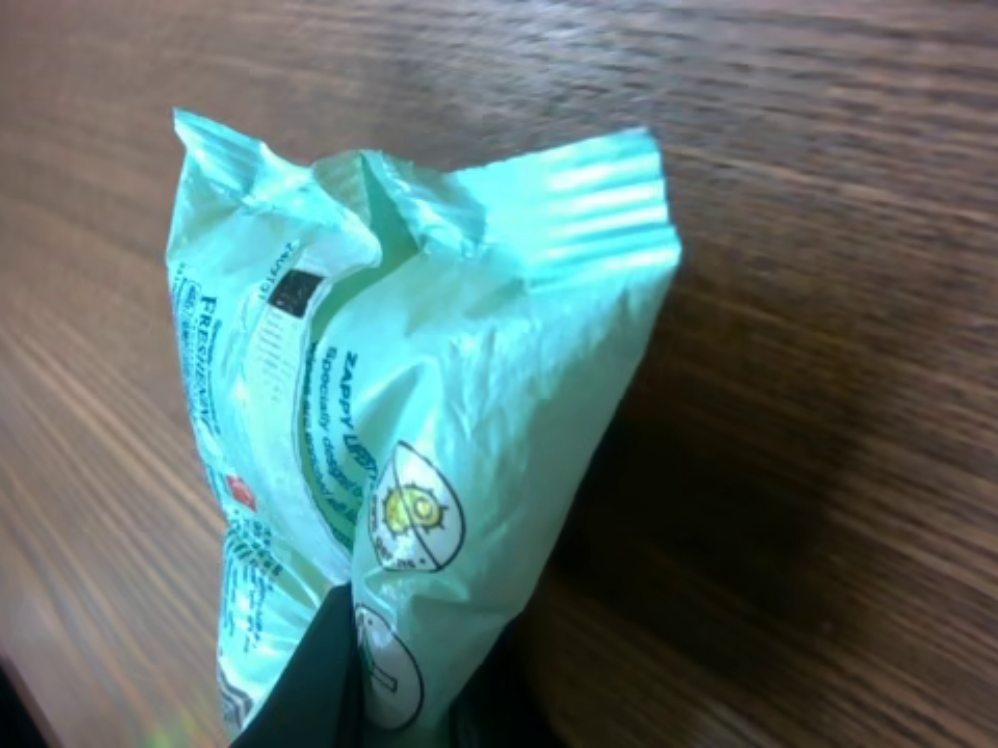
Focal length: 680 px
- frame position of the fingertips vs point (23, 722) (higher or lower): higher
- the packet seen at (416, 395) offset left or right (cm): right by 0.1
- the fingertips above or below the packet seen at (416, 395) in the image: below
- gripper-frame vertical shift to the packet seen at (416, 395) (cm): up by 4.3
